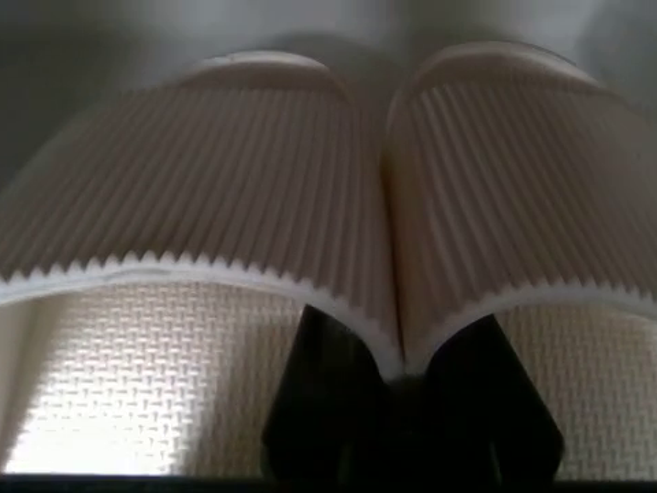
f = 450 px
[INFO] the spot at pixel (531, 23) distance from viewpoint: 23.4 cm.
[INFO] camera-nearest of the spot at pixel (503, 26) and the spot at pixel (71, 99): The spot at pixel (503, 26).
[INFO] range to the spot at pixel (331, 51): 24.9 cm.
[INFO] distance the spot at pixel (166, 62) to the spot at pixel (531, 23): 20.5 cm.
